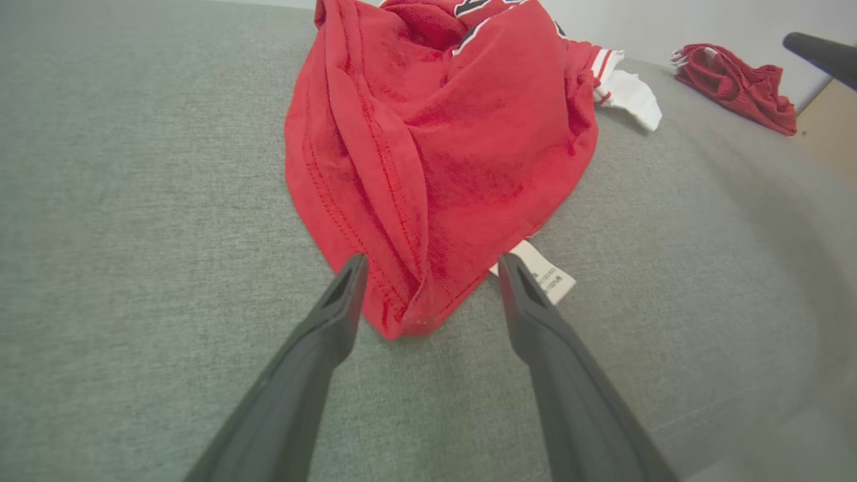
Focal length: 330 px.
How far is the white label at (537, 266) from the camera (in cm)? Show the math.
Actual size: about 3.0 cm
Edge pixels: (516, 245), (566, 294)
Apparent size = sqrt((566 - 516)^2 + (294 - 245)^2) = 70 px
Depth = focal length * actual size / apparent size = 330 * 3.0 / 70 = 14.1 cm
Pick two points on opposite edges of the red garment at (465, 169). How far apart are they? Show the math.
Actual size: about 17.1 cm
Edge pixels: (286, 169), (584, 169)
Apparent size = 584 - 286 = 298 px
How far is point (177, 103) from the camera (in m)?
0.17
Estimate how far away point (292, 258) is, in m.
0.13
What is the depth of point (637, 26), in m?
0.65
